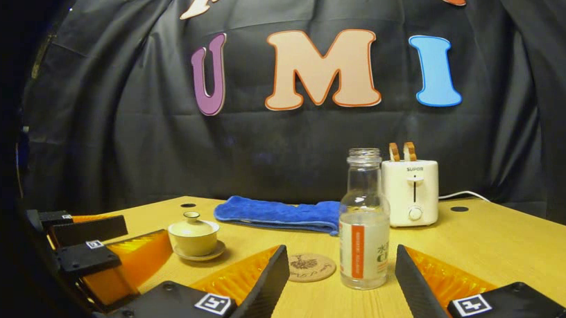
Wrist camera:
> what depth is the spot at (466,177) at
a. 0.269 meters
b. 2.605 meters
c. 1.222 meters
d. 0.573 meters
d. 0.573 meters
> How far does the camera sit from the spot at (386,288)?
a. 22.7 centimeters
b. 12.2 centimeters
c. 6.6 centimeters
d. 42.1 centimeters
a. 22.7 centimeters
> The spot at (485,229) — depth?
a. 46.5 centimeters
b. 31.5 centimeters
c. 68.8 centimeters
b. 31.5 centimeters
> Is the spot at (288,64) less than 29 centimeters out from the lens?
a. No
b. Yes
a. No
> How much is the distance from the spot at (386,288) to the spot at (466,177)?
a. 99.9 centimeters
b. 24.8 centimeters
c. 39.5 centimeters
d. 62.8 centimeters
d. 62.8 centimeters
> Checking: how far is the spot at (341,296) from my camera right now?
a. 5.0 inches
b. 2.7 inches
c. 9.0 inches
c. 9.0 inches
